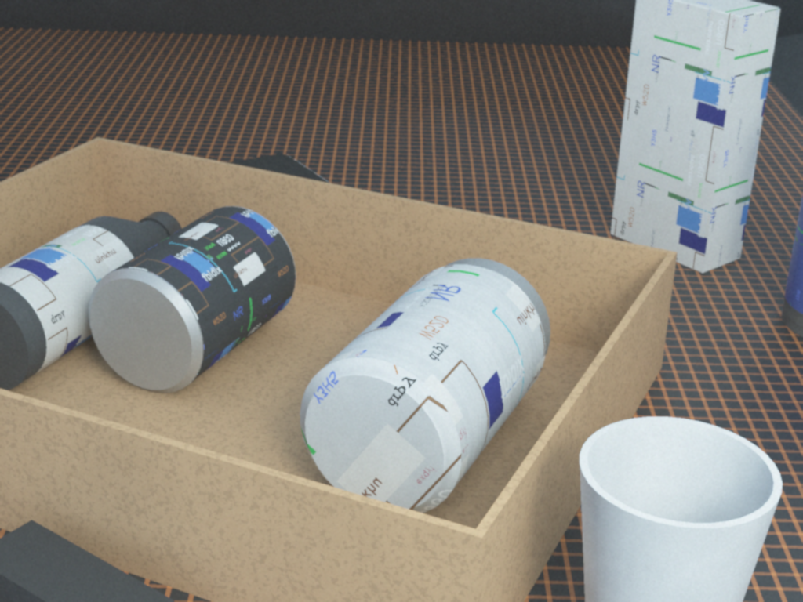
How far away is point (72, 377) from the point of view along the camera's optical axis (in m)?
0.721

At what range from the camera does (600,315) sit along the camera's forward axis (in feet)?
2.482

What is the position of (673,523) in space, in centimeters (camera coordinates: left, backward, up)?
(-9.8, -46.0, -8.0)

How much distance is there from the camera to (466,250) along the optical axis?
778mm

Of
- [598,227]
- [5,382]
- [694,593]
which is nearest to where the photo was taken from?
[694,593]

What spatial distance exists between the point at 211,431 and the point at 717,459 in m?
0.275

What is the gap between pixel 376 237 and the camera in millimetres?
802

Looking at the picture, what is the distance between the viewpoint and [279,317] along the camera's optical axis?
0.795 m

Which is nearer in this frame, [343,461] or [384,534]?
[384,534]

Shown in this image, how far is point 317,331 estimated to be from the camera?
77.9 centimetres

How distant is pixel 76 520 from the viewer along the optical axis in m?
0.573

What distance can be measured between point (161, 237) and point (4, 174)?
26.8 centimetres

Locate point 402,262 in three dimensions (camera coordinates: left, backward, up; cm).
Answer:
(-0.1, -80.1, 2.4)

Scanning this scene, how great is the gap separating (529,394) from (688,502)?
0.641 feet

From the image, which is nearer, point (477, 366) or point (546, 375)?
point (477, 366)

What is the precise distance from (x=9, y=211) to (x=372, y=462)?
0.335 meters

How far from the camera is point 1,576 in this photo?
0.536 metres
